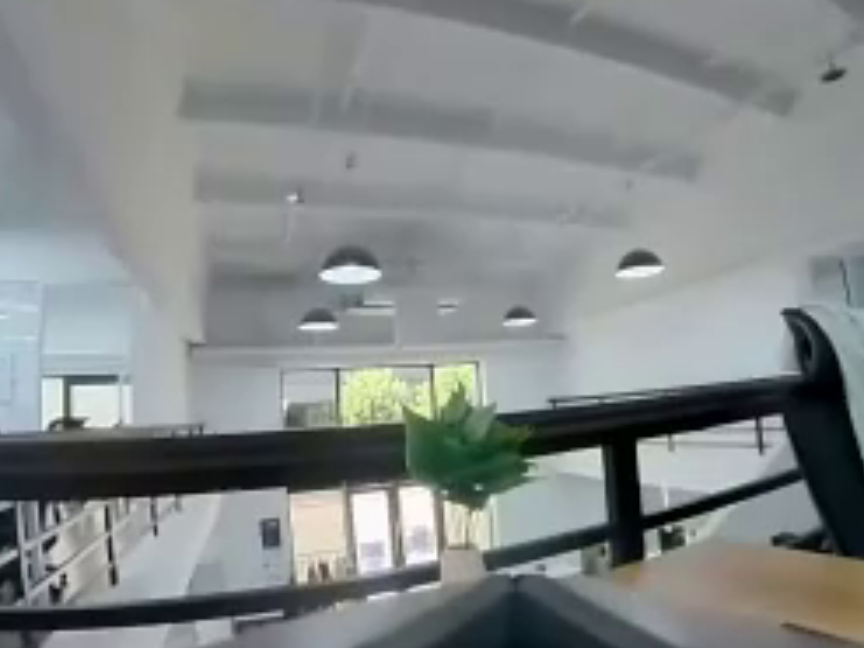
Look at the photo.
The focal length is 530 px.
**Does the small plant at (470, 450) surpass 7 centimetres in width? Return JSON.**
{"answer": true}

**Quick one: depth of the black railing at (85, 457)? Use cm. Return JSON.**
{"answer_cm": 58.7}

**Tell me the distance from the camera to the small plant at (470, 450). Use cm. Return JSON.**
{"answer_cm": 48.9}

